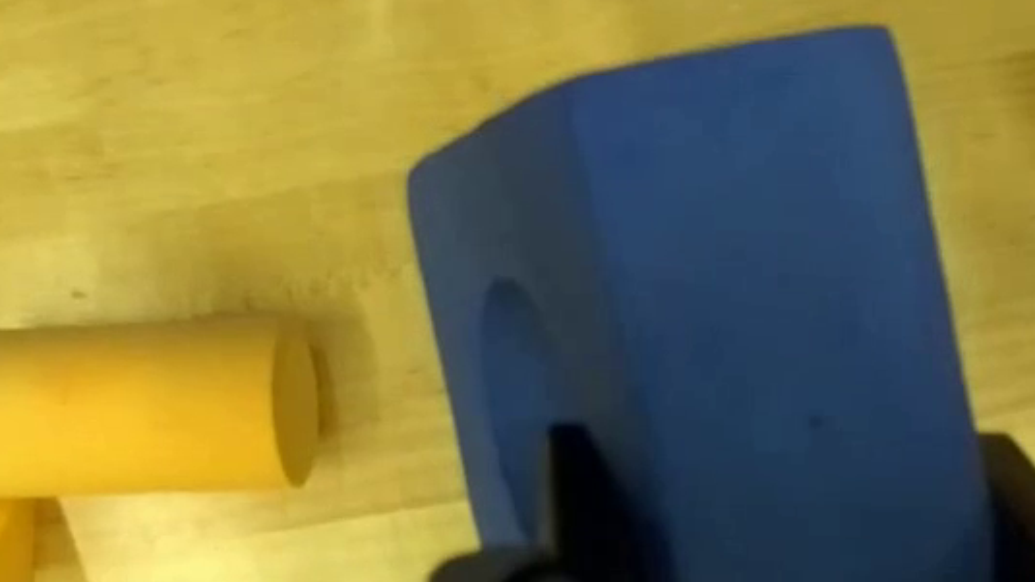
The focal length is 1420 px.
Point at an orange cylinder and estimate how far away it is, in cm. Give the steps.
Position in the image: (88, 410)
Edge pixels: (120, 327), (129, 491)
Size in the image = sqrt((129 - 120)^2 + (491 - 327)^2) = 164 px
Physical size ≈ 3.5 cm
Depth = focal length * physical size / size in the image = 1420 * 3.5 / 164 = 30.3 cm
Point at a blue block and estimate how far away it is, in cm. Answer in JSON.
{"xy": [672, 227], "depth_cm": 14.1}
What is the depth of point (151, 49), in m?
0.34
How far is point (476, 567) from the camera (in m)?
0.14
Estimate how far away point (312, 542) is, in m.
0.33
